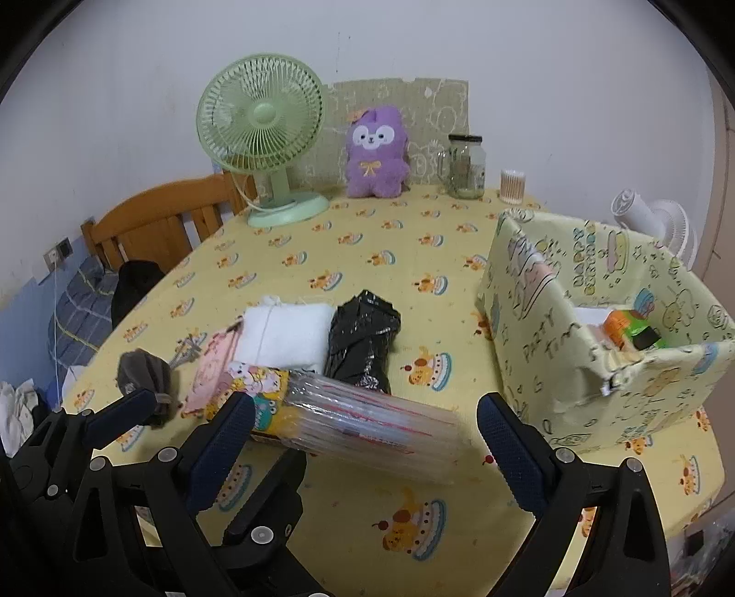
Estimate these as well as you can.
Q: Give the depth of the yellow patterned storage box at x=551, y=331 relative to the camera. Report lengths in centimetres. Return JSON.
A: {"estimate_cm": 10.8}
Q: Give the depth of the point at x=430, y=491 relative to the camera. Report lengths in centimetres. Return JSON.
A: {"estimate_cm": 13.6}
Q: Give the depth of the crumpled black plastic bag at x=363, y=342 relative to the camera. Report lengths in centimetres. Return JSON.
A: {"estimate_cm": 19.3}
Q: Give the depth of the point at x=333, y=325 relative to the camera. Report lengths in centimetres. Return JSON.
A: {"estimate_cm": 22.3}
